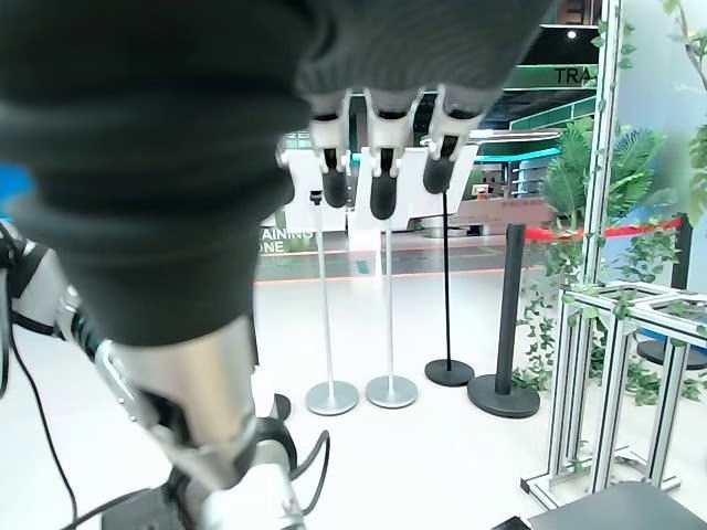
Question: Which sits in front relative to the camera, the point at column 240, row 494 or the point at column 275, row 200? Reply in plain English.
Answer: The point at column 240, row 494 and the point at column 275, row 200 differ in depth, and the closer of them is the point at column 275, row 200.

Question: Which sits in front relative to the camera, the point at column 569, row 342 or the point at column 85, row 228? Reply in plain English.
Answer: The point at column 569, row 342 and the point at column 85, row 228 differ in depth, and the closer of them is the point at column 85, row 228.

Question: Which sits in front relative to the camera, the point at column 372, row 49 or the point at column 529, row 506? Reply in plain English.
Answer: The point at column 372, row 49 and the point at column 529, row 506 differ in depth, and the closer of them is the point at column 372, row 49.

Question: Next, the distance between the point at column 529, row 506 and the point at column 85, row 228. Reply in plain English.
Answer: The distance from the point at column 529, row 506 to the point at column 85, row 228 is 161 centimetres.

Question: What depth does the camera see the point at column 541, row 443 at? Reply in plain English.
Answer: Measured from the camera, the point at column 541, row 443 is 153 centimetres away.

